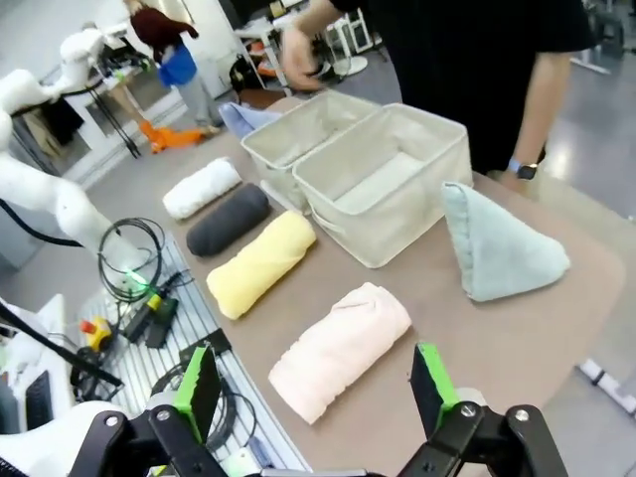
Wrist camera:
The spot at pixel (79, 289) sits 101.3 inches from the camera.
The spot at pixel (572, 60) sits 91.9 inches from the camera.
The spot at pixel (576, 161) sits 67.9 inches from the camera.
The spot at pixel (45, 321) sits 40.5 inches from the camera.
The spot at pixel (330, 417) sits 19.3 inches from the camera.
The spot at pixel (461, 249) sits 18.6 inches from the camera.
